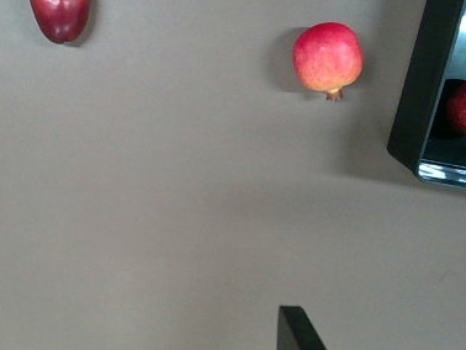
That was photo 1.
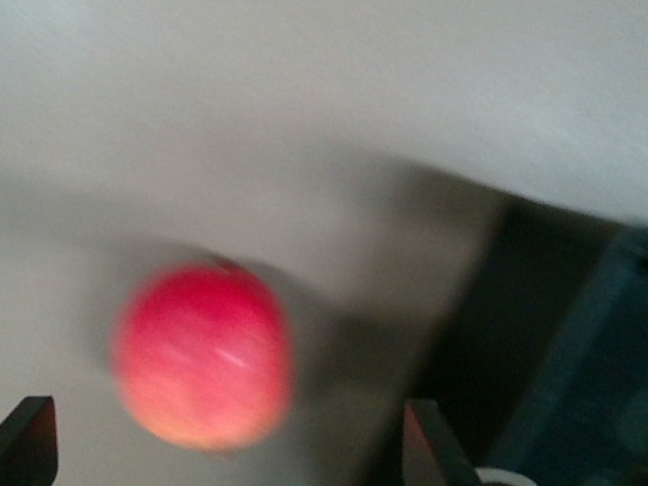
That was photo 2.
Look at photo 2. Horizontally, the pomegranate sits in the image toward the left.
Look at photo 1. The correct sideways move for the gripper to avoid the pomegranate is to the left.
